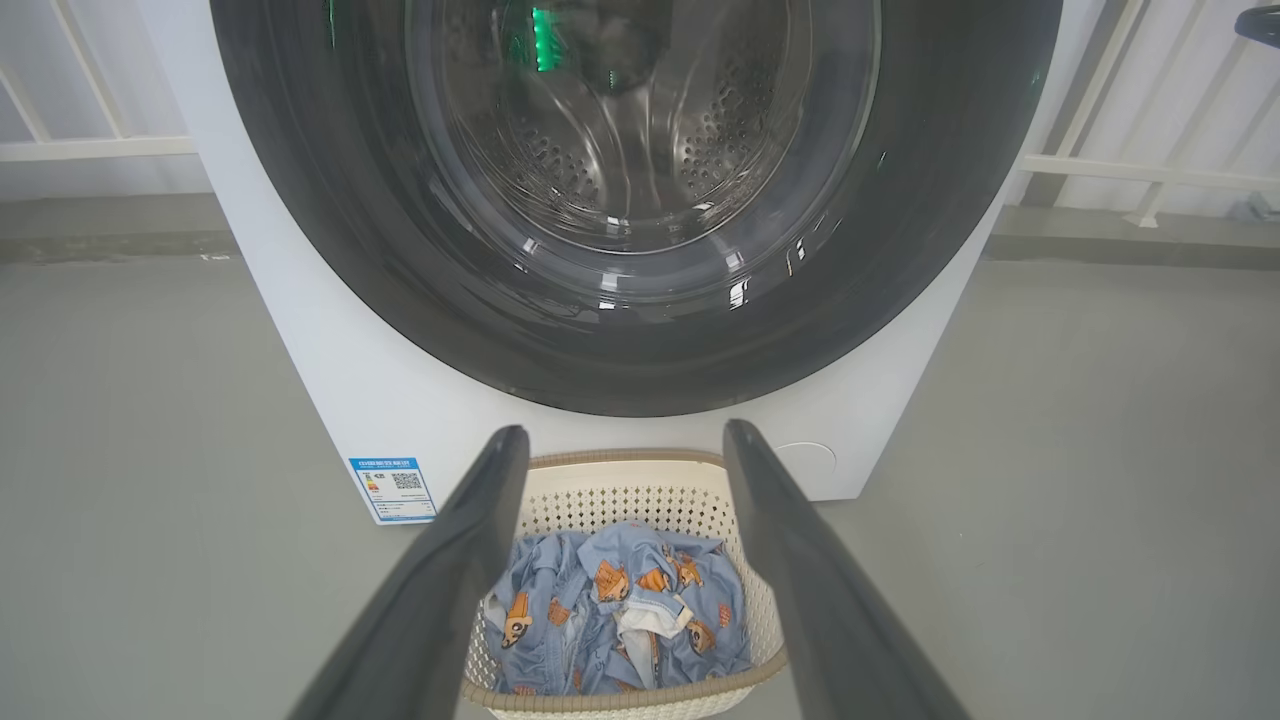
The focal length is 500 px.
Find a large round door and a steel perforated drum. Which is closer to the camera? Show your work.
Large round door: pixel (351, 251), depth: about 32.8 cm
Steel perforated drum: pixel (620, 150), depth: about 37.9 cm
Comparison: 32.8 < 37.9
Answer: large round door
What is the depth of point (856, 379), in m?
0.48
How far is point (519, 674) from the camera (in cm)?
41.1
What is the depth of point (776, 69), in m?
0.34
